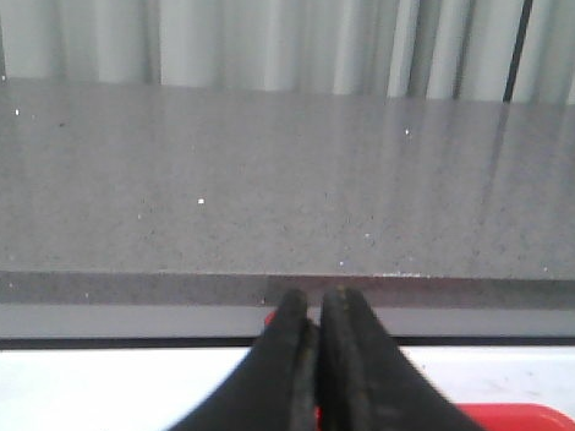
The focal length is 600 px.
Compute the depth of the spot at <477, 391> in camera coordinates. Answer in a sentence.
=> Seen from the camera, the spot at <477, 391> lies at a depth of 583 mm.
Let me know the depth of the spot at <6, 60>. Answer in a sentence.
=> Measured from the camera, the spot at <6, 60> is 1062 mm away.
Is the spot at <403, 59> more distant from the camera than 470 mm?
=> Yes.
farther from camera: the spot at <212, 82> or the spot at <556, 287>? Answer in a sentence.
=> Out of the spot at <212, 82> and the spot at <556, 287>, the one further from the camera is the spot at <212, 82>.
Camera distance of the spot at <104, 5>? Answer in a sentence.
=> From the lens, the spot at <104, 5> is about 1010 mm away.
